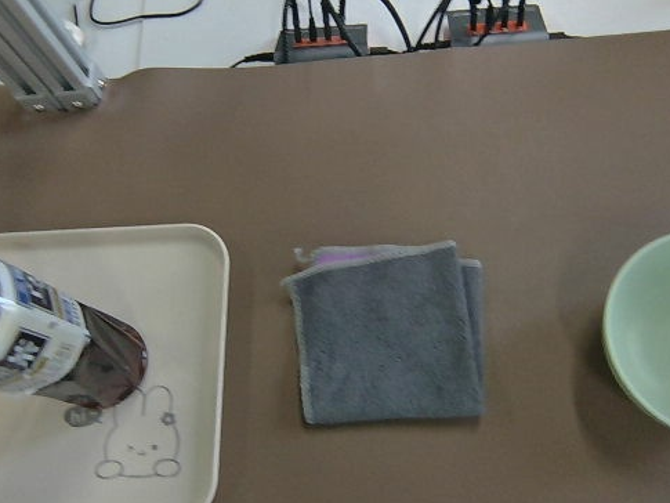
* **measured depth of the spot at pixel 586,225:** 48 cm.
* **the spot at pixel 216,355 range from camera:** 47 cm.
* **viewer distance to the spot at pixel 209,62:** 70 cm.
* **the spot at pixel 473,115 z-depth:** 52 cm.
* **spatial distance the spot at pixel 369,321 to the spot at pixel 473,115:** 19 cm.
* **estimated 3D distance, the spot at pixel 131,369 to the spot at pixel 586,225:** 35 cm.
